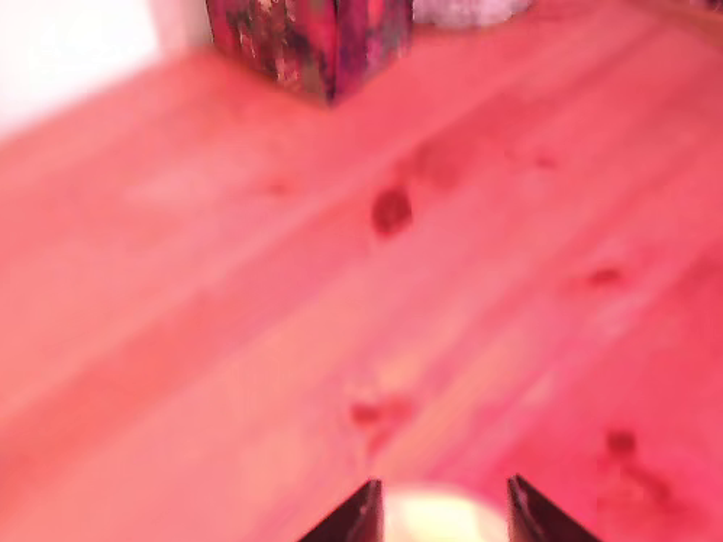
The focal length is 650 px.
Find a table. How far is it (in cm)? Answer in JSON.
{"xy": [600, 290], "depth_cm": 38.7}
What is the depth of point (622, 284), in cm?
39.0
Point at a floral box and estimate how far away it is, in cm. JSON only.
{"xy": [312, 35], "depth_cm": 44.1}
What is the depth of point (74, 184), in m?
0.42
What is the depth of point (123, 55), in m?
0.48
